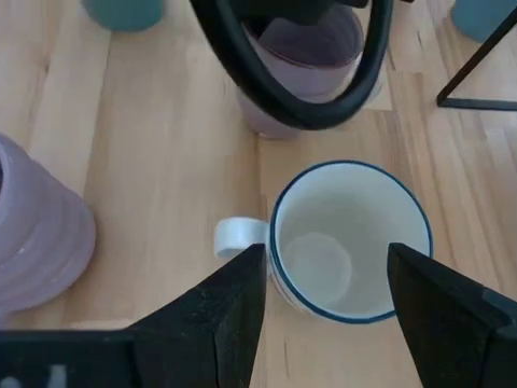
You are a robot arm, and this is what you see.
Does aligning the hand with the pale purple mug seen at <24, 219> involve moving right? Answer in JSON.

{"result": false}

Robot, how far forward along the gripper's axis is the pale purple mug seen at <24, 219> from your fingertips? (in millimeters) Answer in JSON.

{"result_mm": 59}

What's the fingertip-to-target distance if the target is the white mug seen at <347, 209>? (in millimeters) Answer in JSON.

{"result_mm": 130}

